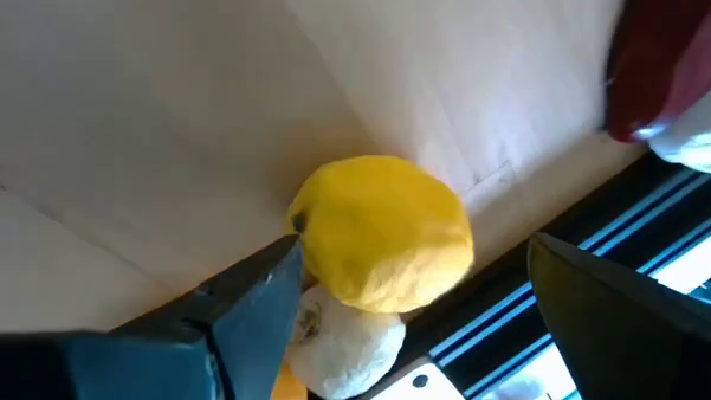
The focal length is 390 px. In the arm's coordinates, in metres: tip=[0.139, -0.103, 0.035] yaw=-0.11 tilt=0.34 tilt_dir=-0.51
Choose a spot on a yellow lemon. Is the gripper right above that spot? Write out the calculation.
Yellow lemon: at (376, 215)
Spot straight below the gripper: (407, 241)
Gap right in the picture ≈ -0.008 m
Gap up in the picture ≈ 0.005 m
Picture right, in the arm's axes = (cos(yaw), sin(yaw)) = (cos(-0.11), sin(-0.11)) = (0.994, -0.110)
Picture up, in the arm's axes = (-sin(yaw), cos(yaw)) = (0.110, 0.994)
Move = gap right · picture right + gap up · picture up = -0.008 · (0.994, -0.110) + 0.005 · (0.110, 0.994) = (-0.007, 0.006) m
New position = tip + move = (0.139, -0.103) + (-0.007, 0.006) = (0.132, -0.097) m
Length of the move = √((-0.007)² + 0.006²) = 0.009 m
Lined up (within 0.02 m)? 0.009 < 0.02, so yes
